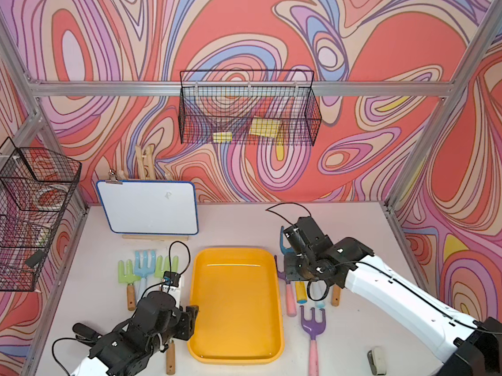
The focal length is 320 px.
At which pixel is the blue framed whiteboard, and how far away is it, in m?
(166, 208), 0.994 m
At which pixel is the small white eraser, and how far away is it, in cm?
(377, 362), 82.7 cm
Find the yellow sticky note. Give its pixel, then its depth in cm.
(261, 127), 91.0 cm
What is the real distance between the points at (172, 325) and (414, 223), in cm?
92.4
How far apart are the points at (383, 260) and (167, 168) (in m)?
0.809
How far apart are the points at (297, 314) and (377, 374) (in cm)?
24.4
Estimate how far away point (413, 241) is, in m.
1.134
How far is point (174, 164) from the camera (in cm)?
113.7
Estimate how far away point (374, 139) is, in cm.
106.5
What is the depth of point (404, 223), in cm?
119.9
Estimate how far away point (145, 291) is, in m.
0.587
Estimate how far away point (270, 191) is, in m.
1.233
